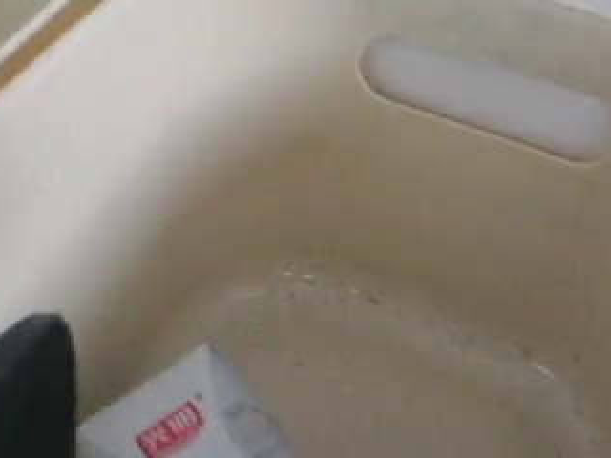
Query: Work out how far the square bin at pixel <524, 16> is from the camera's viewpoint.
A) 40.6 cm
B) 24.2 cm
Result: B)
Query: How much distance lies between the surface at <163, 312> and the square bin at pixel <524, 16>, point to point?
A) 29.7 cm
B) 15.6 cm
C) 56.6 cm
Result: B)
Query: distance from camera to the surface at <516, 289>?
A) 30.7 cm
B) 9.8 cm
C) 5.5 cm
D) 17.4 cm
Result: A)
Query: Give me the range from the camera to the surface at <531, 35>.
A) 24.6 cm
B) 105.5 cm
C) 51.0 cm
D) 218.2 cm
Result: A)
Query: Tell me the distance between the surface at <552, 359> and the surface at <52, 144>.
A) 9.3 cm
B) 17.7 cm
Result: B)
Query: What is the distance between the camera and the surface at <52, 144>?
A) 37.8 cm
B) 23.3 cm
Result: B)
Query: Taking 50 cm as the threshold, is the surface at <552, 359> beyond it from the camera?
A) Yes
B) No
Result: B)
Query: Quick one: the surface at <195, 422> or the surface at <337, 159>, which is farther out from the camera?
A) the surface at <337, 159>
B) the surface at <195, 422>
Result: A)
